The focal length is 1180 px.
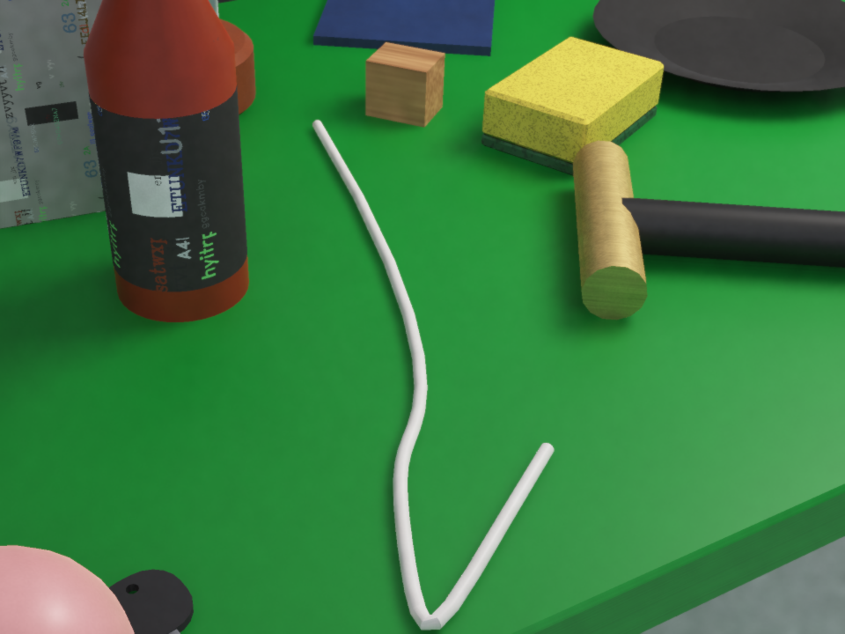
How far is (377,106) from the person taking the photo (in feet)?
2.07

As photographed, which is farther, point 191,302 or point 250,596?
point 191,302

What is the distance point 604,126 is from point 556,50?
2.81 inches

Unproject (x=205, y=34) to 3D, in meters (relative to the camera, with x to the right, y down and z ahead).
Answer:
(-0.078, -0.101, 0.424)

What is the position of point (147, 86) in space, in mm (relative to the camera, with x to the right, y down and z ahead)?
(-98, -82, 418)

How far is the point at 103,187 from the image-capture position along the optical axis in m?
0.46

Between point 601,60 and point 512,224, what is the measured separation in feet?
0.44

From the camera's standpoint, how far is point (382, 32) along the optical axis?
2.350 ft

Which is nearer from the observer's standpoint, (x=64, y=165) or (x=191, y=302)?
(x=191, y=302)

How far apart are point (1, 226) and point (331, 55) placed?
246mm

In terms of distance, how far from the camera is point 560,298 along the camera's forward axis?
501 millimetres

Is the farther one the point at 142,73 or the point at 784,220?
the point at 784,220

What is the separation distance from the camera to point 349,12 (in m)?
0.74

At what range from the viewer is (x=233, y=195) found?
18.22 inches

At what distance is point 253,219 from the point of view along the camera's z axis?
0.55 meters

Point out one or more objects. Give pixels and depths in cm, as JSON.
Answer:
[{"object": "hammer", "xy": [679, 232], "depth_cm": 51.4}]

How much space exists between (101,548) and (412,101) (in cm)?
32.3

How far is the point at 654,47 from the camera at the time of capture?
0.71 meters
